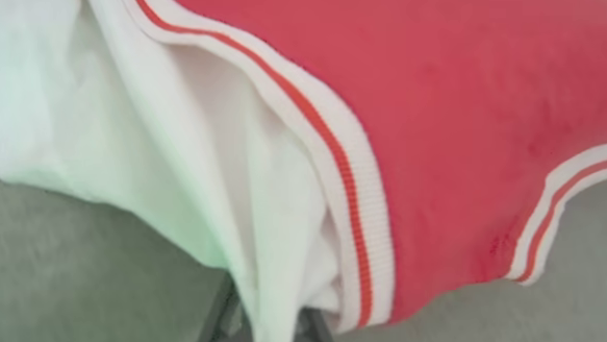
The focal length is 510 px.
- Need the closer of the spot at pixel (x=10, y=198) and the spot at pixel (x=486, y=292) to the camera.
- The spot at pixel (x=10, y=198).
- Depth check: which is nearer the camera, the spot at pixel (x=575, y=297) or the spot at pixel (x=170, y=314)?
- The spot at pixel (x=170, y=314).
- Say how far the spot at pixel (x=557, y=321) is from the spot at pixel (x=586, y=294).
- 2 centimeters.
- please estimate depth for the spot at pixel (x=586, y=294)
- 20 centimeters.
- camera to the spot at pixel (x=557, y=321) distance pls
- 18 centimeters.
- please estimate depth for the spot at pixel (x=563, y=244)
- 21 centimeters.
